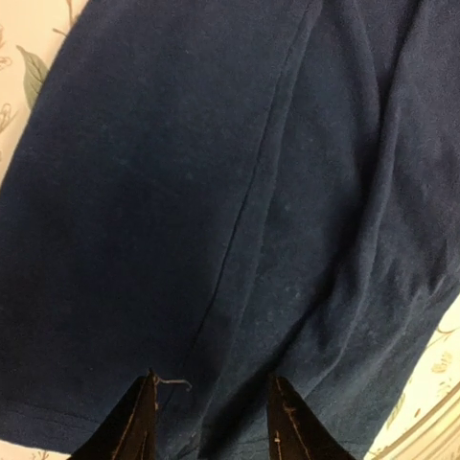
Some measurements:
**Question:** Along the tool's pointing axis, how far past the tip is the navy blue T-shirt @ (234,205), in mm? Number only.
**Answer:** 51

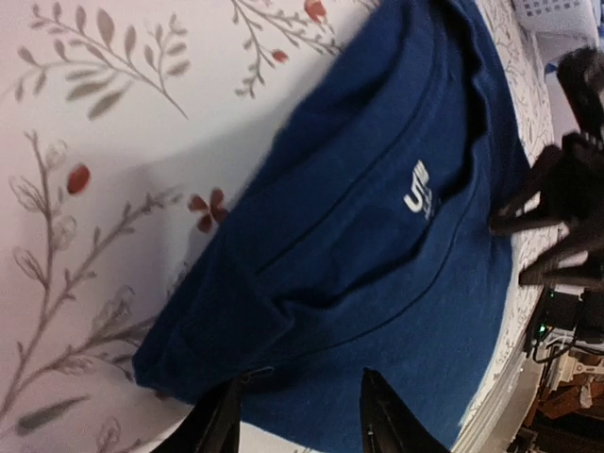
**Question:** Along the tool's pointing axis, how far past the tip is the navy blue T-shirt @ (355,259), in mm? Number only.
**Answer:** 39

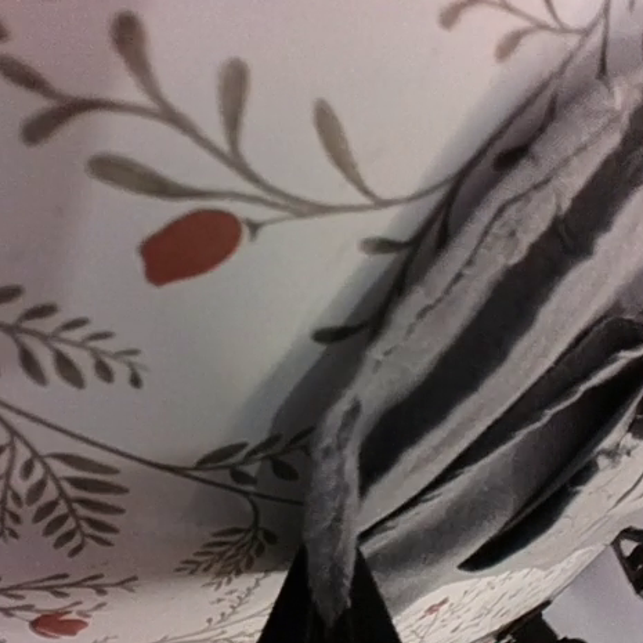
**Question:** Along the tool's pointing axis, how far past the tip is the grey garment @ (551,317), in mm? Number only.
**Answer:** 7

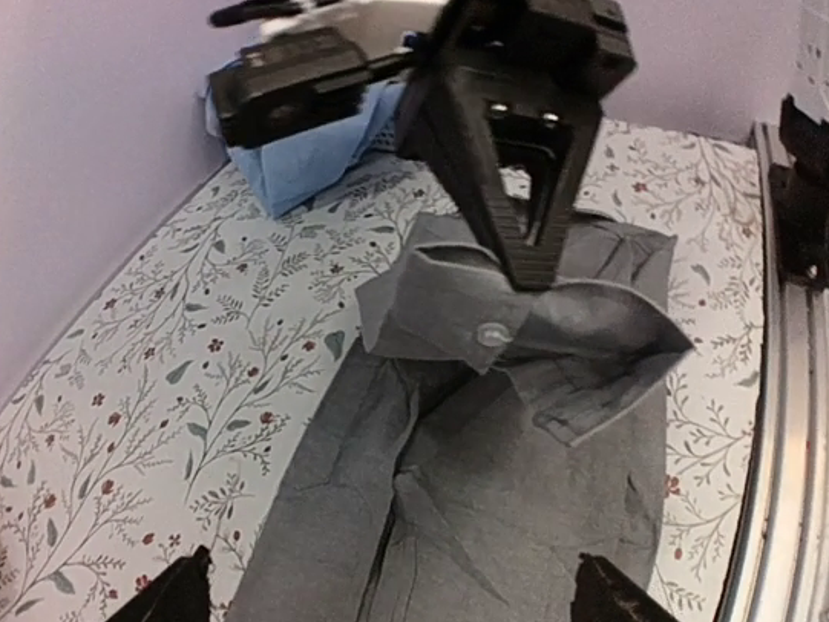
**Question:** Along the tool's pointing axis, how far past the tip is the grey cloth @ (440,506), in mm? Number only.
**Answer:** 183

